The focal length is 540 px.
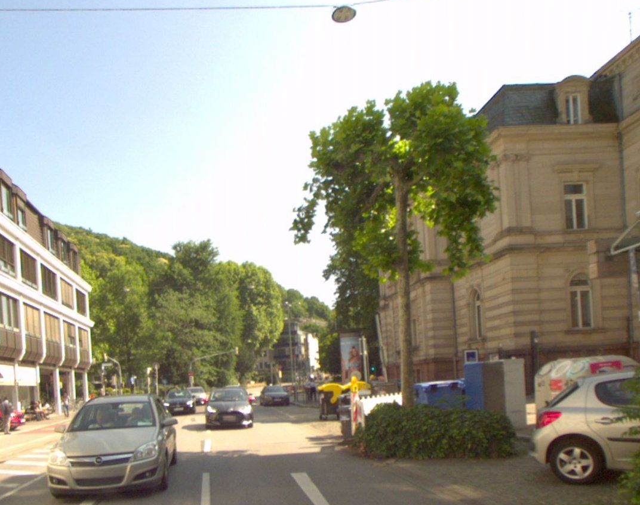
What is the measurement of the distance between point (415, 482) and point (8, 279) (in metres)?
26.6

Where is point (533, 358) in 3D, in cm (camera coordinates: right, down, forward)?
(841, 432, 2256)

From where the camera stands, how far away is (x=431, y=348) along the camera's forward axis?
104 ft

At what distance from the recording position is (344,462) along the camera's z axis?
10403mm

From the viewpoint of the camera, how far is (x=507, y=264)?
87.2 ft

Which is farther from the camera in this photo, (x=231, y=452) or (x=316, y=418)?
(x=316, y=418)

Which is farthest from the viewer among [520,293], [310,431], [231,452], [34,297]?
[34,297]

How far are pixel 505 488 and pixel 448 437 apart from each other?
7.22ft

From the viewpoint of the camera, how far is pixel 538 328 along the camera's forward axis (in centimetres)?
2584

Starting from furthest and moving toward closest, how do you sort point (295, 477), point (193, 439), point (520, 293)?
point (520, 293) > point (193, 439) > point (295, 477)

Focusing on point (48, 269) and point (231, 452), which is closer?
point (231, 452)

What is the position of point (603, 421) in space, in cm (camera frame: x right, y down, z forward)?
(355, 215, 705)

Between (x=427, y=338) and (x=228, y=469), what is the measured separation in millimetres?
23456

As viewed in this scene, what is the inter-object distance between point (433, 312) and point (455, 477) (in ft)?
76.4

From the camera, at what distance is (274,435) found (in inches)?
645

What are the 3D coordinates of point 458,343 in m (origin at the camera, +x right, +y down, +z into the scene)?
(7.61, 5.19, 31.33)

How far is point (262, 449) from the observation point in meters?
12.8

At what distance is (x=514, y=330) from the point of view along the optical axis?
2570cm

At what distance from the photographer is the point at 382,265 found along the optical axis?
485 inches

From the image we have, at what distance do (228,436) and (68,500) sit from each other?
1077 cm

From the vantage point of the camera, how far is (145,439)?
7.62m

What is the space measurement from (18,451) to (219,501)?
1124cm
